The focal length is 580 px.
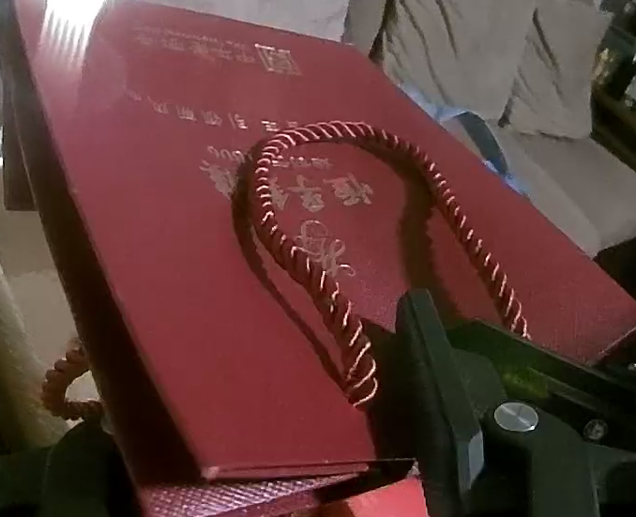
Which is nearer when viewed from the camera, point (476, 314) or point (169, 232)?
point (169, 232)

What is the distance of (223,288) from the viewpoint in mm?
99

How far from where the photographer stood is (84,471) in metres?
0.072

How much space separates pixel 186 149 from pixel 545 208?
1.269 m

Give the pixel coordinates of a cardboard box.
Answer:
(3, 272)

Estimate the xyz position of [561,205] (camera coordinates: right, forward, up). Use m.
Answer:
(0.592, 1.321, 0.113)

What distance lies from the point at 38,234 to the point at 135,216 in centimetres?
34.3

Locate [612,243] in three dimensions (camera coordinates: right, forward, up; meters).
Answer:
(0.829, 1.494, 0.017)

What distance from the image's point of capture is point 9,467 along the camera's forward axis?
0.245 feet

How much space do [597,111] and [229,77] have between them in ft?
6.888

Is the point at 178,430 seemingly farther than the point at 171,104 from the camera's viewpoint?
No

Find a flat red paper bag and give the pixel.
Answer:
(293, 216)

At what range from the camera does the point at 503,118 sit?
5.136ft

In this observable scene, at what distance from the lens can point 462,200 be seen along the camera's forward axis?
6.43 inches

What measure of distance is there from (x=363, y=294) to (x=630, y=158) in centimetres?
210.1

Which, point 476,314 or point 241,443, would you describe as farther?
point 476,314

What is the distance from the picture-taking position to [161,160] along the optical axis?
0.119 meters

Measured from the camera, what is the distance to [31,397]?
23.6 cm

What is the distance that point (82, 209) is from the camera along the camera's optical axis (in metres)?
0.097
